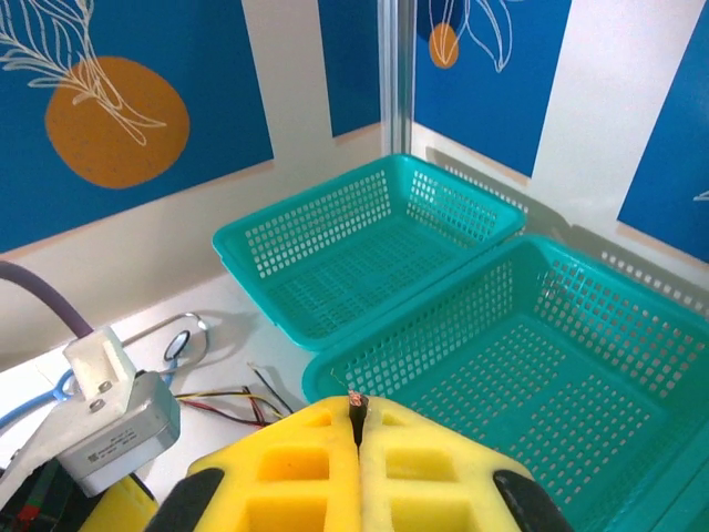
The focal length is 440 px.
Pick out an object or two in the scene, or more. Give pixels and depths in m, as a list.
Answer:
- stethoscope (177, 338): 0.566 m

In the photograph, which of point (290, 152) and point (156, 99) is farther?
point (290, 152)

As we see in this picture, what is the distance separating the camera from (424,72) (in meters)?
0.682

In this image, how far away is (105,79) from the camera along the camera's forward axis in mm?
507

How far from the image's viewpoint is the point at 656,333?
1.459ft

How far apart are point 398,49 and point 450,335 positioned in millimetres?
449

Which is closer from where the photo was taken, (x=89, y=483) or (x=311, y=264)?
(x=89, y=483)

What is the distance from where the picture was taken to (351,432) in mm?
75

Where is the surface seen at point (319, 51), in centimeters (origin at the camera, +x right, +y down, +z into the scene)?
(-4.8, -31.3, 63.3)

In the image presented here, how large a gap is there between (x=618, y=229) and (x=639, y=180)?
6.7 centimetres

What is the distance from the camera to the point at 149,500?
0.254m

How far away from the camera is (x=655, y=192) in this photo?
45.9 centimetres

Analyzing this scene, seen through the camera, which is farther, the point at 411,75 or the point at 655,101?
the point at 411,75

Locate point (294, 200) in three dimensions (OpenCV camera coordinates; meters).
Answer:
(-0.084, -0.095, 0.630)

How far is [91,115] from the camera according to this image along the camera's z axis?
518 mm

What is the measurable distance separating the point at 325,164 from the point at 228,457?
70.8 centimetres

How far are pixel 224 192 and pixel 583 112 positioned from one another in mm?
496

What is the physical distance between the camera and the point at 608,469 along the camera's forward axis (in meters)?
0.415
